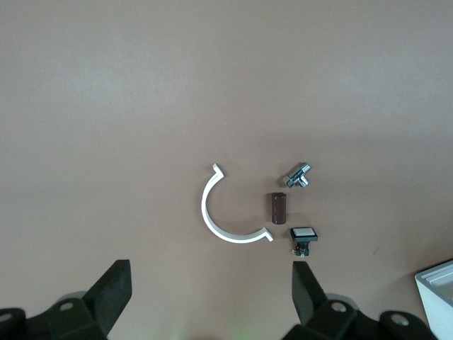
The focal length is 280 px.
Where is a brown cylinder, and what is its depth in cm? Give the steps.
Pixel: (279, 197)
Endpoints: (279, 193), (279, 224)
Apparent size = 224 - 193 = 31 px
Physical size ≈ 6.4 cm
Depth = focal length × physical size / apparent size = 280 × 6.4 / 31 = 57.8 cm
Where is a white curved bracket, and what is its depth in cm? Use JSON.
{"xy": [235, 239], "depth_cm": 57.5}
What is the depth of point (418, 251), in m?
0.618
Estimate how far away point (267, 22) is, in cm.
50.0
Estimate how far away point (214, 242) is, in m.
0.594
